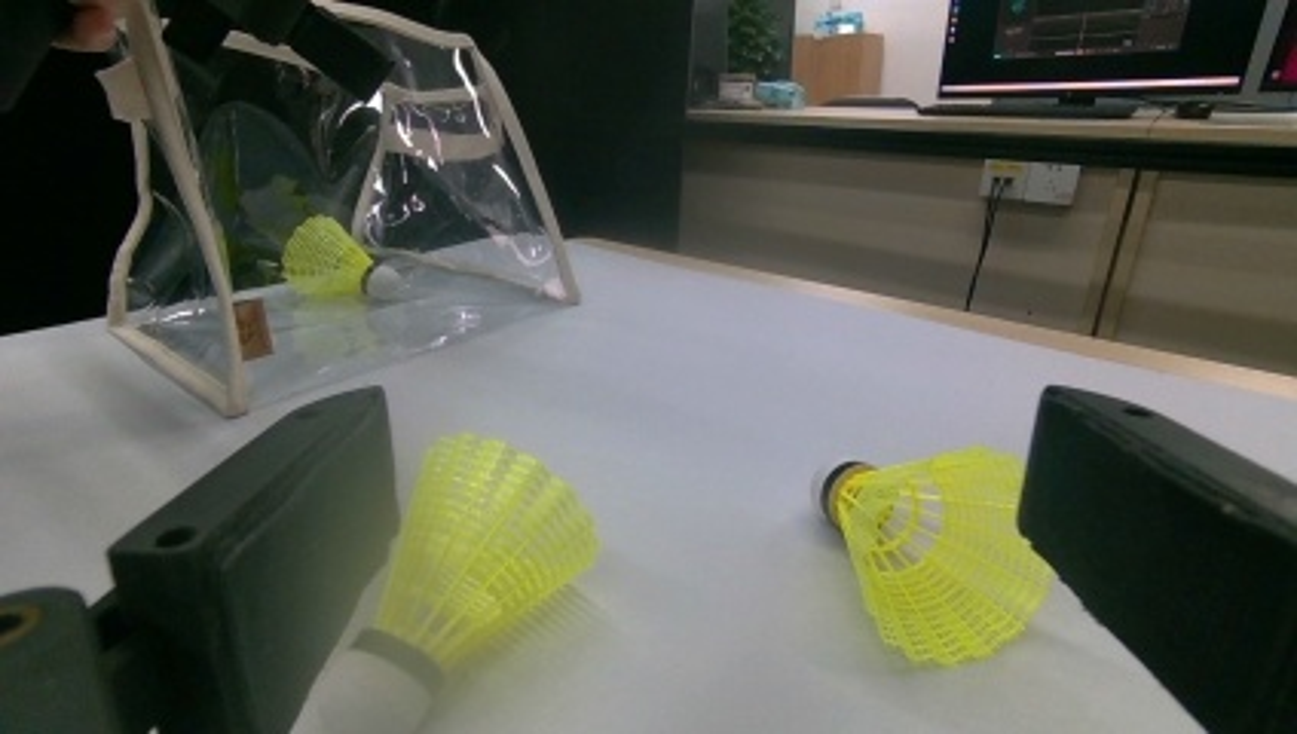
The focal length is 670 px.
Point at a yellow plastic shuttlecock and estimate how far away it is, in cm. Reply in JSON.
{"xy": [952, 573], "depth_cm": 21.4}
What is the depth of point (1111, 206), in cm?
106.1
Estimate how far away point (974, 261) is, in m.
1.23
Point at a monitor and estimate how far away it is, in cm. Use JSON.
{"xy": [1078, 53], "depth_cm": 124.0}
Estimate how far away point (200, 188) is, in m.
0.30
